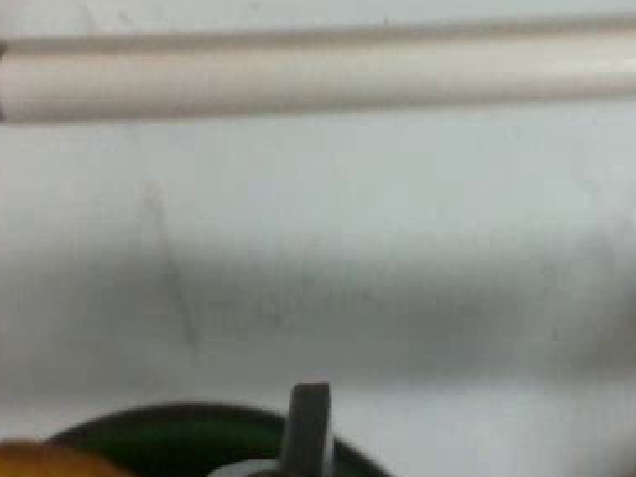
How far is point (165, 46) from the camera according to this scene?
0.770 ft

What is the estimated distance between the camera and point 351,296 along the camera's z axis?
13.12 inches

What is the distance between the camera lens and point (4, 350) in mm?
334

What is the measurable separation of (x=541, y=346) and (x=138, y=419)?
0.439ft

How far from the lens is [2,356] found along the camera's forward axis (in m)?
0.333

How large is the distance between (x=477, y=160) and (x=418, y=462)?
0.107 meters

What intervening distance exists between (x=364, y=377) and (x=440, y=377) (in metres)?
0.024

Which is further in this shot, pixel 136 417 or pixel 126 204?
pixel 126 204

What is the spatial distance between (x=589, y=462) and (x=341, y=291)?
9.5cm

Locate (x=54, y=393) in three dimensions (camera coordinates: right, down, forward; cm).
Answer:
(-8.2, 4.9, 32.7)

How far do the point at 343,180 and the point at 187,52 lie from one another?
0.411 ft

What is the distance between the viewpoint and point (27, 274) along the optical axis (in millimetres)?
345

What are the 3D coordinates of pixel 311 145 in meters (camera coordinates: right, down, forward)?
(-0.002, -0.033, 0.357)

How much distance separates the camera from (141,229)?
348 millimetres

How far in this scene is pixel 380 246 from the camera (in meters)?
0.340

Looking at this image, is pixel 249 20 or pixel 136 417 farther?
pixel 249 20

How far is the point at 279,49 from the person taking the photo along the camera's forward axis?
0.761ft

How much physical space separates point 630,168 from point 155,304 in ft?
0.550

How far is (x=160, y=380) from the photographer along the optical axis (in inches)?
12.86

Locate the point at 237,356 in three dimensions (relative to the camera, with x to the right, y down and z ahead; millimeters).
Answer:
(-26, 38, 328)
